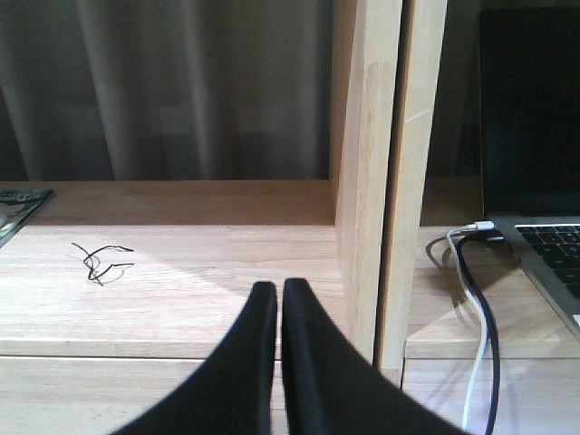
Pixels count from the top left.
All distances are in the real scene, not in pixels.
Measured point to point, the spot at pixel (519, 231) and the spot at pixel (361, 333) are 21.7 cm apart.
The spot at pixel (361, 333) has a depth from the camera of 32.0 cm.
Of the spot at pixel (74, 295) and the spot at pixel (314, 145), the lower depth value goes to the spot at pixel (74, 295).
